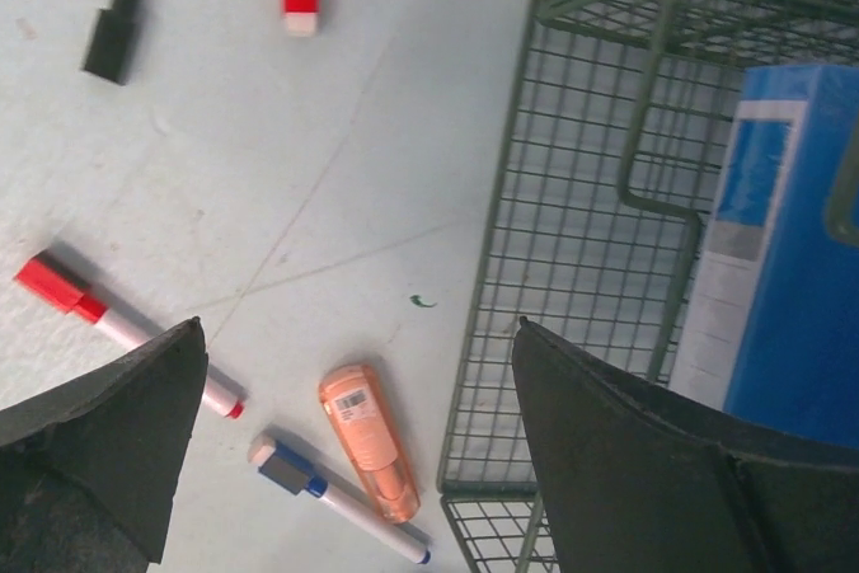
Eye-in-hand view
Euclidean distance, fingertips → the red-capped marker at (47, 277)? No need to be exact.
Estimated at 5 inches.

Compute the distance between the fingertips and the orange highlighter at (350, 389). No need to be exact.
About 4 inches straight-line.

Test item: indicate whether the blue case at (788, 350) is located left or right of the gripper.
Right.

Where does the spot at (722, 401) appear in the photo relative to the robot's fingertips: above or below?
In the photo, the spot at (722, 401) is below the robot's fingertips.

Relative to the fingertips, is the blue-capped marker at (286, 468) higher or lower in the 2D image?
The blue-capped marker at (286, 468) is lower in the 2D image.

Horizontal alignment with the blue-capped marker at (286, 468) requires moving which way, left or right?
Left!

